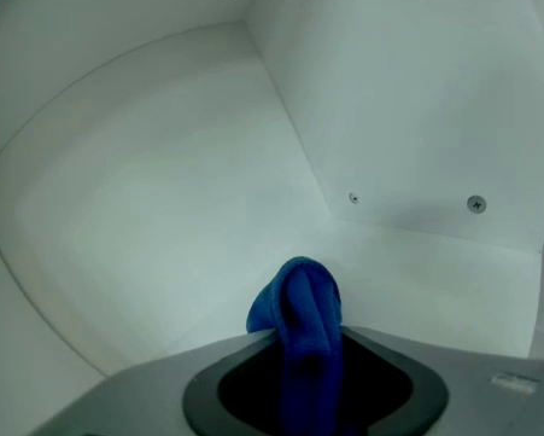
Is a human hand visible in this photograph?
No, a human hand is not visible in this photograph.
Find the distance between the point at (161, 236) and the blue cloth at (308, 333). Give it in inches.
It comes to 6.8 inches.
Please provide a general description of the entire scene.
The photograph shows plain white panels meeting at a corner, with two screws visible on one of them. At the lower edge, a piece of blue cloth protrudes from the dark opening of a grey and black gripper.
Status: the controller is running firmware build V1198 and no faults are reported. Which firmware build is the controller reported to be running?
The controller is reported to be running firmware build V1198.
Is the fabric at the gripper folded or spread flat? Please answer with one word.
Folded
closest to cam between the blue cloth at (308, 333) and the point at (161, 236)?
The blue cloth is nearer.
